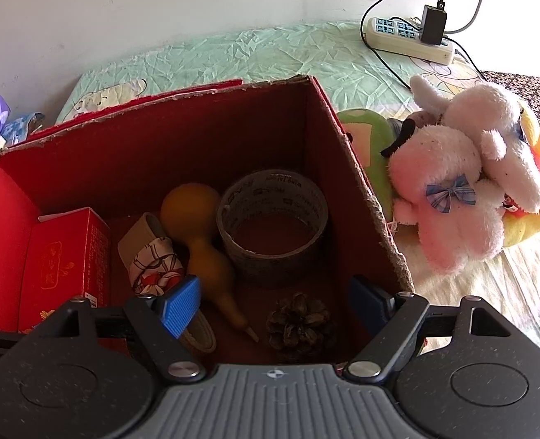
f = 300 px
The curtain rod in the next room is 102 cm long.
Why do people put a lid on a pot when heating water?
A lid keeps the heat in, so the water boils sooner.

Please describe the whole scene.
An open box with a dark red inside sits on a table with a pale green patterned cover, holding a gourd, a hollow ring-shaped item, a pine cone and a smaller red box. Plush toys and a white power strip are to the right of it. A black gripper with blue pads reaches in from the bottom of the view.

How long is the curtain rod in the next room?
The curtain rod in the next room is 102 cm long.

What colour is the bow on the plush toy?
Blue.

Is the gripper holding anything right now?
No, its jaws are open and nothing is held between them.

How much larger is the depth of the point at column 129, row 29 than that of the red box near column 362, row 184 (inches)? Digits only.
11.2

